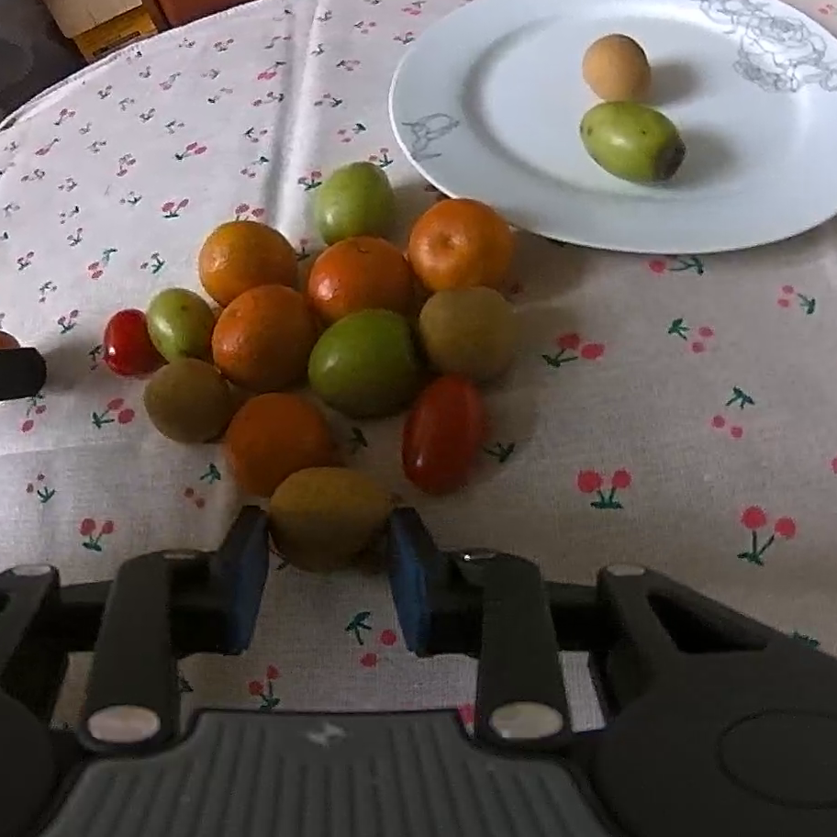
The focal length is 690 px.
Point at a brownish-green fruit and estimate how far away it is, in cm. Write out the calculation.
Location: (328, 515)
Endpoints: (330, 467), (330, 571)
Apparent span = 571 − 467 = 104 px
True span ≈ 2.3 cm
Depth = focal length × true span ÷ apparent span = 690 × 2.3 ÷ 104 = 15.3 cm
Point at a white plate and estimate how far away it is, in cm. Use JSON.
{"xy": [792, 186], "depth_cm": 18.5}
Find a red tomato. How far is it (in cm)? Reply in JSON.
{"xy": [444, 430], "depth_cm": 17.0}
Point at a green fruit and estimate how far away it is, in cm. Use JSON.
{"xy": [630, 139], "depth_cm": 19.6}
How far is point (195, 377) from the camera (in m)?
0.203
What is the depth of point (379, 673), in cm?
15.3
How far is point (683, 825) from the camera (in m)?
0.040
